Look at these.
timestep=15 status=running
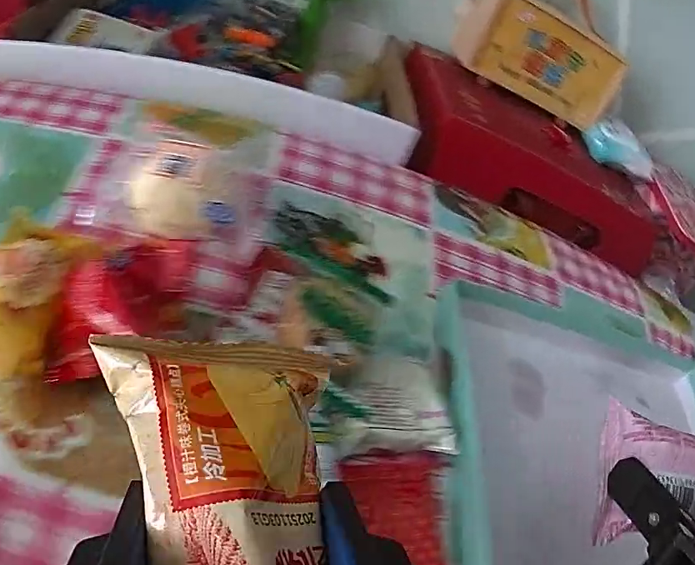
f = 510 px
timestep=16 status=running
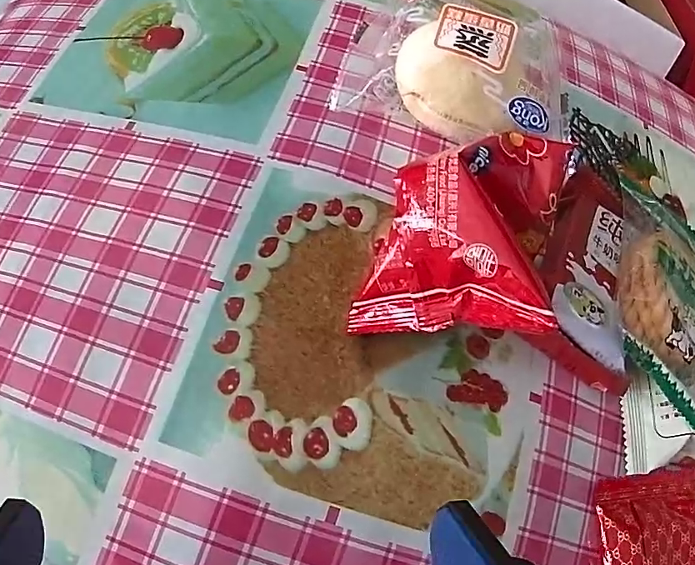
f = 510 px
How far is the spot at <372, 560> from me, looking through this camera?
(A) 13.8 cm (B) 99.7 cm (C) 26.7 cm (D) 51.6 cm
A
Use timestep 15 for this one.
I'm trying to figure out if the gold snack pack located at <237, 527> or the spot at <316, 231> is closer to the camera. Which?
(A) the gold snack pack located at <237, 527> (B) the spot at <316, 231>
A
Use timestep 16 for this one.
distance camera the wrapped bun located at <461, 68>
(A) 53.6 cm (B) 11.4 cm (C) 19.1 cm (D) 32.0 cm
C
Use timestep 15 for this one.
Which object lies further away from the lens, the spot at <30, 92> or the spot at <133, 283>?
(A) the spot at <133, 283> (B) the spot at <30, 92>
B
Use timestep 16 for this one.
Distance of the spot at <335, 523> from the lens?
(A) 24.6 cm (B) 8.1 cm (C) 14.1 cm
C
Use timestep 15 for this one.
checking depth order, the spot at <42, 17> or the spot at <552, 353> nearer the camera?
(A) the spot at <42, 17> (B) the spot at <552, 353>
B
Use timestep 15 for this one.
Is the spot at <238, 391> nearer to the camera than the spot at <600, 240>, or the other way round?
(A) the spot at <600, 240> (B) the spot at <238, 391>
B
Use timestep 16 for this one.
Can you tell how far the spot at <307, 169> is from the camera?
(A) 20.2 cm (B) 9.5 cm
A
